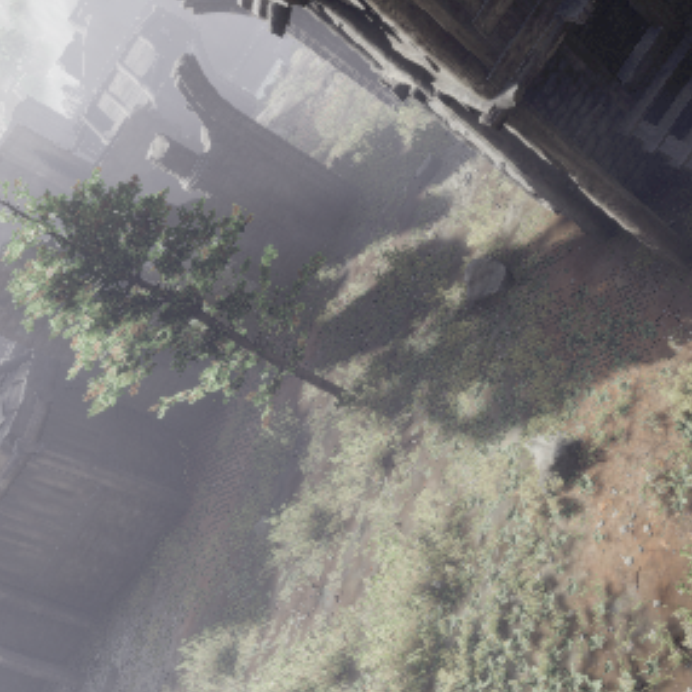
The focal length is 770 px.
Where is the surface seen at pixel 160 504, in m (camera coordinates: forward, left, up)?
(24.36, 5.33, -4.54)

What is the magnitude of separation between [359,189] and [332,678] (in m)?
16.0

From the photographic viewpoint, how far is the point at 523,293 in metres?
15.1

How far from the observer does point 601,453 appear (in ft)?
37.9

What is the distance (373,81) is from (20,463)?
51.0 feet

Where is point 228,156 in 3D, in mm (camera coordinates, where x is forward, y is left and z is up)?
(24771, 3643, 6163)

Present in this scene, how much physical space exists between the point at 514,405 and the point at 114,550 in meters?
15.8

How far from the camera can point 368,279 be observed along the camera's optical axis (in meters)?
22.0

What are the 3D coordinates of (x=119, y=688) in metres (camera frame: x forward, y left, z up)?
(22.12, 5.74, -8.79)

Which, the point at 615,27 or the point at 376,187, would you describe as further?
the point at 376,187

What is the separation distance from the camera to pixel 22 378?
25.9 m

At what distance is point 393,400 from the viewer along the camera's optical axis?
17.6 m

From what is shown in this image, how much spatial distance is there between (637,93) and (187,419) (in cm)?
1883

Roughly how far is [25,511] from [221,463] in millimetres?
5551

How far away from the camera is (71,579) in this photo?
2539 centimetres

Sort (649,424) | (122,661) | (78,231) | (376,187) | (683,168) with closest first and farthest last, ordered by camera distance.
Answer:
(649,424), (683,168), (78,231), (122,661), (376,187)

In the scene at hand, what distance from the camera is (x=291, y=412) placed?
848 inches

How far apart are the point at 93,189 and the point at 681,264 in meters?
11.9

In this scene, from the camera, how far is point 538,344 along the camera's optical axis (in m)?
14.1

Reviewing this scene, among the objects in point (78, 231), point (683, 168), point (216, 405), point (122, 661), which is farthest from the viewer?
point (216, 405)

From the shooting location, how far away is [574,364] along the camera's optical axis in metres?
13.0

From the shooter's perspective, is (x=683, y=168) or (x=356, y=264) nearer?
(x=683, y=168)

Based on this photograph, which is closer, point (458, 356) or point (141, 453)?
point (458, 356)
